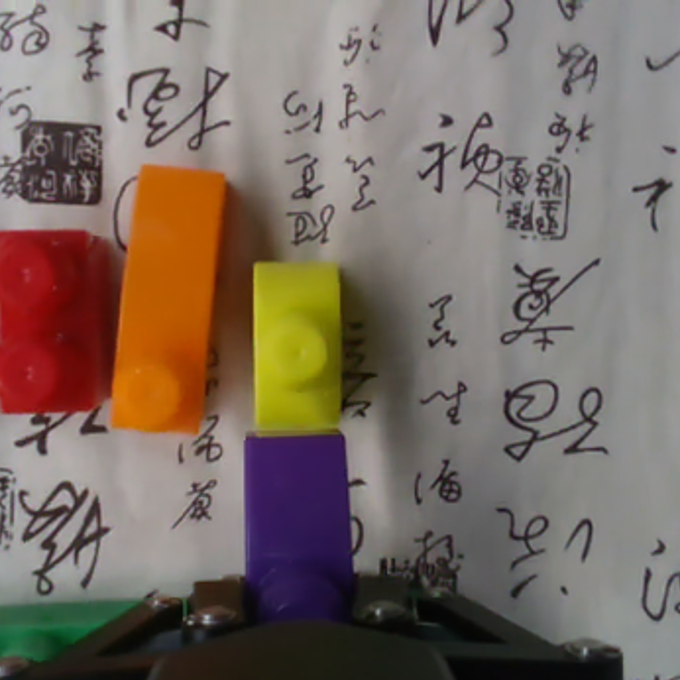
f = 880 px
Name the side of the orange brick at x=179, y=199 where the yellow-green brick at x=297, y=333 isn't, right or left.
left
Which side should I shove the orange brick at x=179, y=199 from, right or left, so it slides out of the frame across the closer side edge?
right
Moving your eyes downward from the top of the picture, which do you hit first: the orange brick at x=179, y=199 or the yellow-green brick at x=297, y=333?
the orange brick
